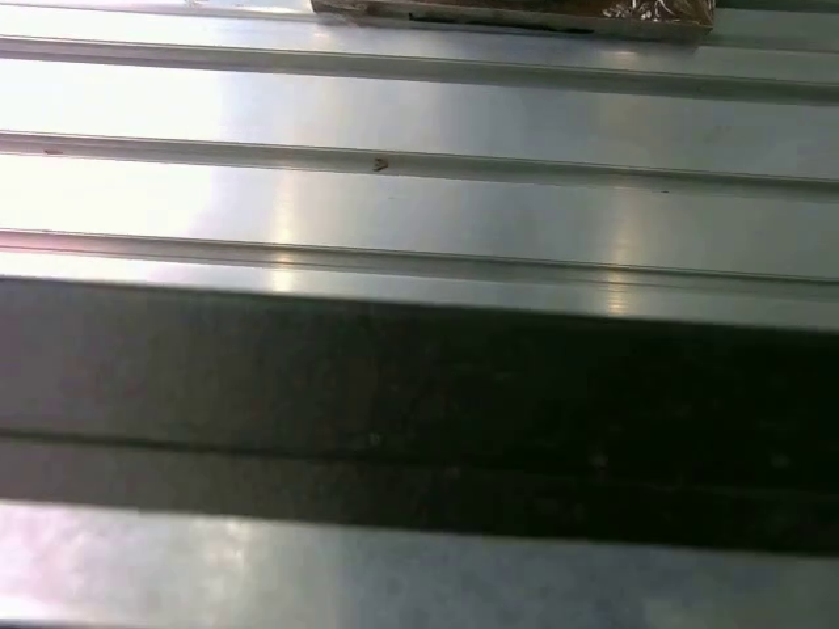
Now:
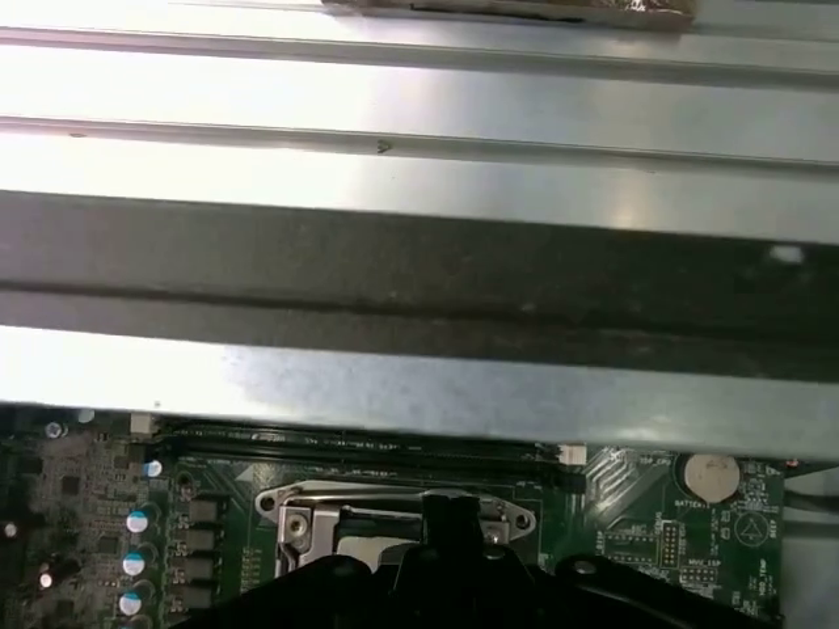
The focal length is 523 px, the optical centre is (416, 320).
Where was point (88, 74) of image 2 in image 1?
[72, 87]
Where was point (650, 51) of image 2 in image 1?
[664, 64]
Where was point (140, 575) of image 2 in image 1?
out of view
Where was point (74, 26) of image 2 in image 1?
[58, 38]
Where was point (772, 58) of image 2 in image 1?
[795, 70]
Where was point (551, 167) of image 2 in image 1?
[556, 186]
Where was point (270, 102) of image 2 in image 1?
[261, 117]
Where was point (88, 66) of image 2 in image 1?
[73, 78]
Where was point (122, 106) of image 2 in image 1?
[107, 121]
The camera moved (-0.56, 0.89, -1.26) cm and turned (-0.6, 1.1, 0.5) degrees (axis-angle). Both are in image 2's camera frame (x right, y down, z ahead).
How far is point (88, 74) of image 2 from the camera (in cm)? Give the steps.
In image 1: (72, 87)
Lens distortion: small
With the camera's turn undone = (72, 87) rotated by (0.6, -1.1, -0.5) degrees = (54, 80)
Shift in x = 54 − 88 = -34 px
Pixels from centre = 54 − 416 = -362 px
Depth = (focal length × move right − pixels from centre × move ahead) ÷ shift = (523 × (-0.56) − (-362) × (-1.26)) ÷ (-34) = (-292.88 − 456.12) ÷ (-34) = -749 ÷ (-34) = 22.0 cm
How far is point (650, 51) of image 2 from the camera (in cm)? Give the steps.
In image 1: (664, 64)
Lens distortion: small
With the camera's turn undone = (664, 64) rotated by (0.6, -1.1, -0.5) degrees = (651, 57)
Shift in y = 57 − 51 = 6 px, too small to triangulate
Depth by eye ≈ 22.3 cm
